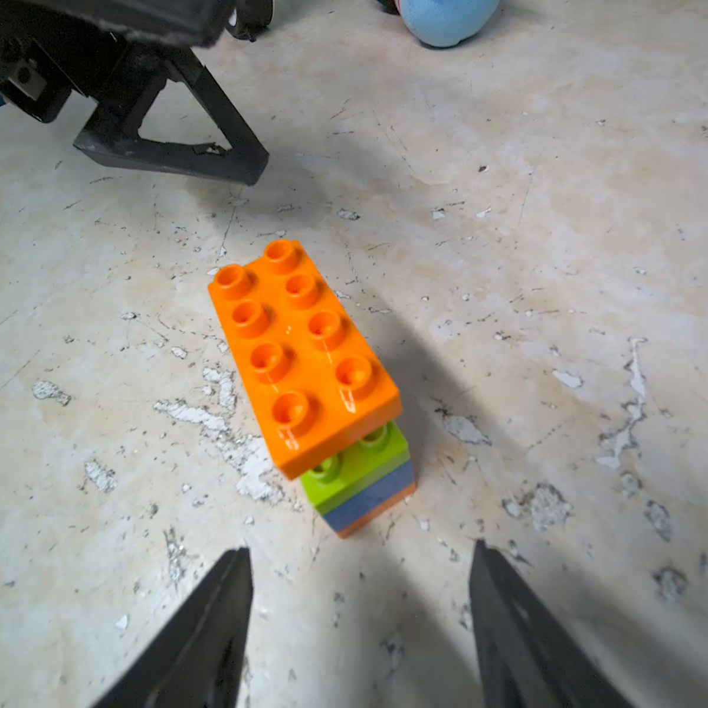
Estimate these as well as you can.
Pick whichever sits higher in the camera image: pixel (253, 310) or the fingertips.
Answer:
In the camera image, pixel (253, 310) appears higher than the fingertips.
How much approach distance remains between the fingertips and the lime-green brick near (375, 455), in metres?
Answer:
0.024 m.
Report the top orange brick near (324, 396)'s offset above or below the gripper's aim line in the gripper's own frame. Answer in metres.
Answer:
Move 0.037 m up.
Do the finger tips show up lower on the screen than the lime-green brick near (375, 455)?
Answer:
Yes.
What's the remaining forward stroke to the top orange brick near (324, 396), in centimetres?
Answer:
Looks like 1.4 cm.
